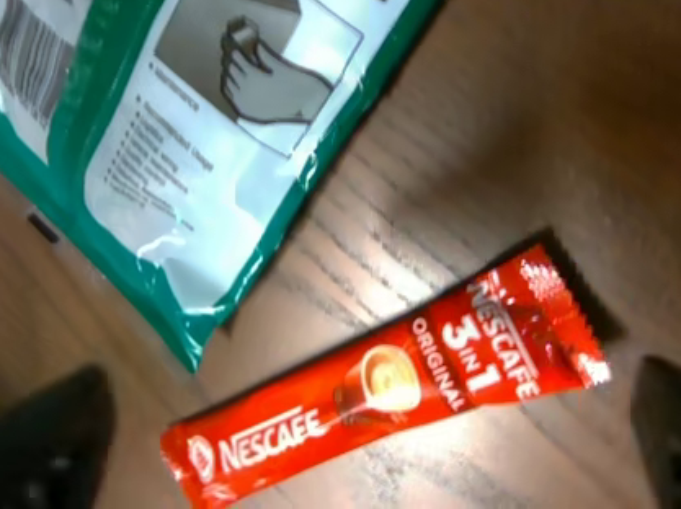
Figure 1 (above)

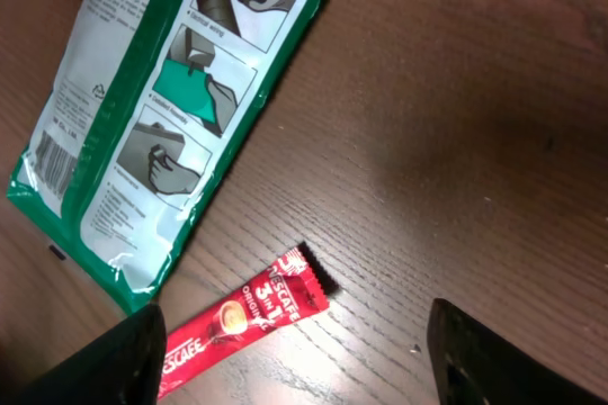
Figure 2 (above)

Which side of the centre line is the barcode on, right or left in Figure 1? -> Left
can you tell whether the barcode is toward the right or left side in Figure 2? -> Left
